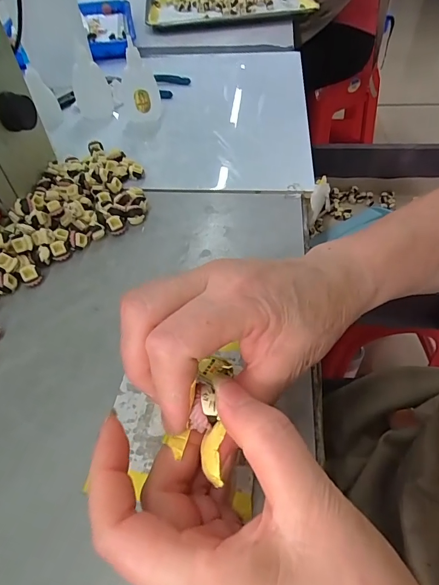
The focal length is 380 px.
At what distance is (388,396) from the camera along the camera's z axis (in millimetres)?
354

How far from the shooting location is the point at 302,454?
140 mm

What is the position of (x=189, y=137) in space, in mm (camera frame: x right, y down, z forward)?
(-36, -189, 458)

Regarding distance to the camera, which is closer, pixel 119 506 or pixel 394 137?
pixel 119 506

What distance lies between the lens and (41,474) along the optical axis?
215mm

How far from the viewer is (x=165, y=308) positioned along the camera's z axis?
15.8 cm

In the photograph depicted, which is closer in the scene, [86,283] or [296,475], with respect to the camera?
[296,475]

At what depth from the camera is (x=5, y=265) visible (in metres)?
0.297

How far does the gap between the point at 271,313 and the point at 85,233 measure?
23.0 cm

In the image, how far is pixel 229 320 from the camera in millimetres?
152

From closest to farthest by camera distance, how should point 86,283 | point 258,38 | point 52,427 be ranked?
point 52,427 → point 86,283 → point 258,38

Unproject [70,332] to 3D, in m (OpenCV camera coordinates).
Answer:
(-0.109, 0.029, 0.275)

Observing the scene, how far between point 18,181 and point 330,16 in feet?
3.149

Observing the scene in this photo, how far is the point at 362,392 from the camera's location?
1.178ft

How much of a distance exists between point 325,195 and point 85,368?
0.870 ft

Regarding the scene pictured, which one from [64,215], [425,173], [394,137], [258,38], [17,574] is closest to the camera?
[17,574]

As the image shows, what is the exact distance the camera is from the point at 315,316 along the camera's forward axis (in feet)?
0.575

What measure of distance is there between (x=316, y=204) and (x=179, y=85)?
0.319 meters

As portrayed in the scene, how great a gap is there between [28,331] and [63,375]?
52 mm

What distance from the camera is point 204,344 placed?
0.484 feet

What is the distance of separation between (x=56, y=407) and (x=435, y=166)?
2.830ft

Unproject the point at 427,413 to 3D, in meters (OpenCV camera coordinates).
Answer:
(0.182, 0.106, 0.330)
